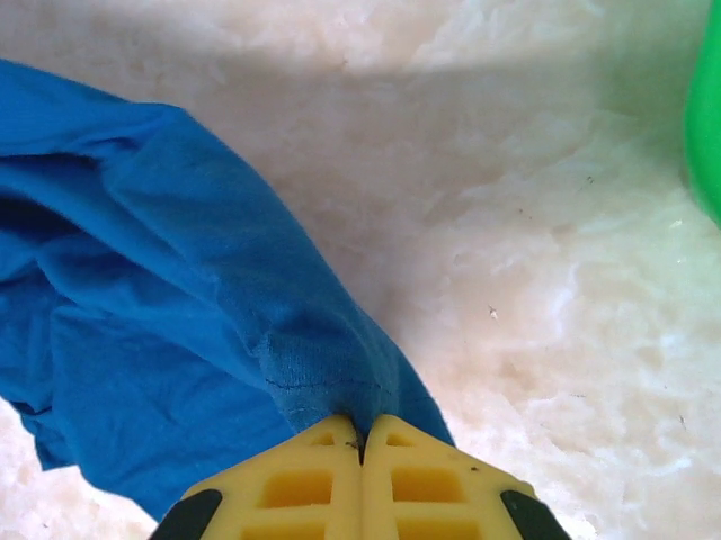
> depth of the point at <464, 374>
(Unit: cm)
It's 25.3 cm away.
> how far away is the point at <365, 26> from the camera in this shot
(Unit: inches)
About 10.8 in.
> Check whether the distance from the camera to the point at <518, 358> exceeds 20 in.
No
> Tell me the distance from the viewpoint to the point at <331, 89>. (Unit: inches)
The camera is 11.0 in from the point at <331, 89>.
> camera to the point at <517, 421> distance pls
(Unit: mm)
Around 245 mm.
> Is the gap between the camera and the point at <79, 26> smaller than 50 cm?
Yes
